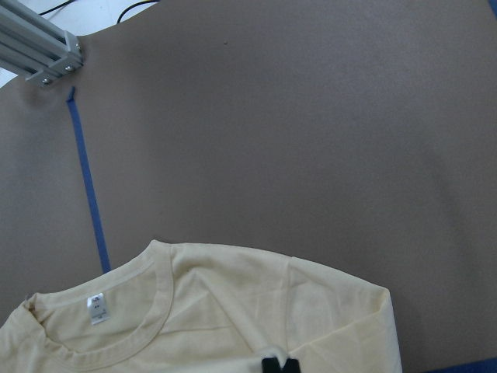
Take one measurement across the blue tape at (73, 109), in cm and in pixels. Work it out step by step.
Physical span ≈ 20.1 cm
Edge pixels: (70, 91), (106, 272)
Span in pixels = √((106 − 70)² + (272 − 91)²) = 185 px
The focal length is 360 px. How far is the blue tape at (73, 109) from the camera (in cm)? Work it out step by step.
Distance from the camera = focal length × physical span / span in pixels = 360 × 20.1 / 185 = 39.1 cm
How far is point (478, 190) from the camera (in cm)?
26.5
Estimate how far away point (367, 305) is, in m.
0.277
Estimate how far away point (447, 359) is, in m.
0.258
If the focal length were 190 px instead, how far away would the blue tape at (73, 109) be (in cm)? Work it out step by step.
Distance from the camera = focal length × physical span / span in pixels = 190 × 20.1 / 185 = 20.6 cm
